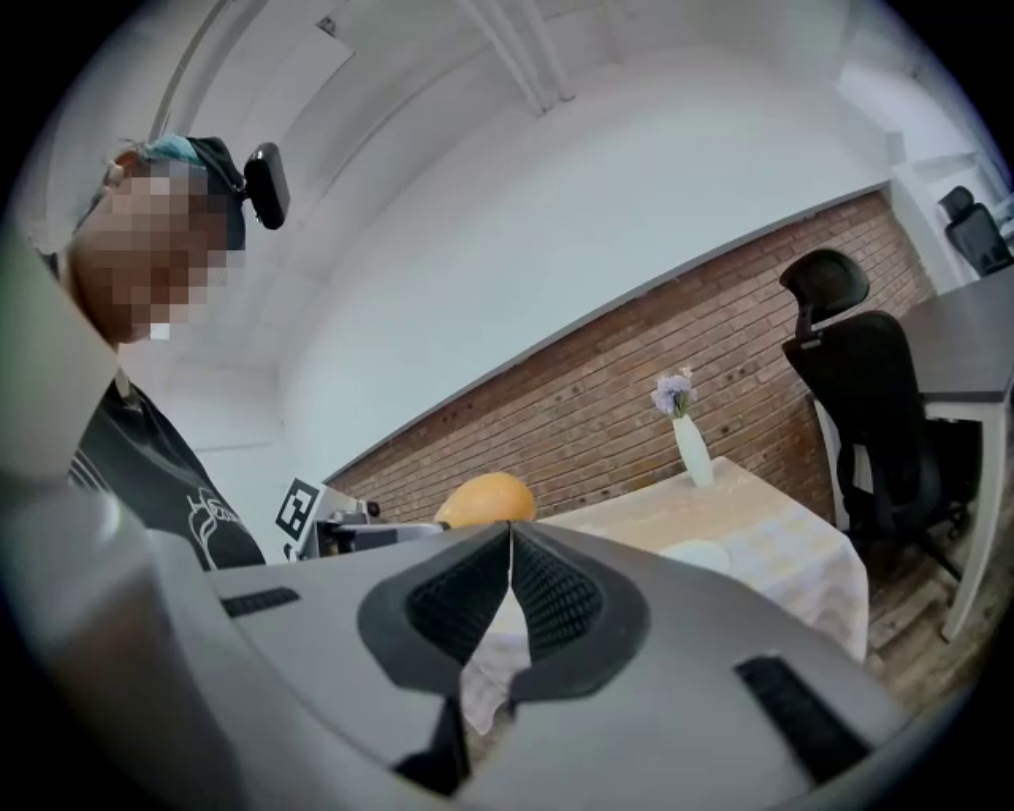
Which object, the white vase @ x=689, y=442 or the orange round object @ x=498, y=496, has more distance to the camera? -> the white vase
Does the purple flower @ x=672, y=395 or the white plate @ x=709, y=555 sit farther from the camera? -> the purple flower
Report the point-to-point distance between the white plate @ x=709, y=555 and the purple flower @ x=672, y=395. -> roughly 41 cm
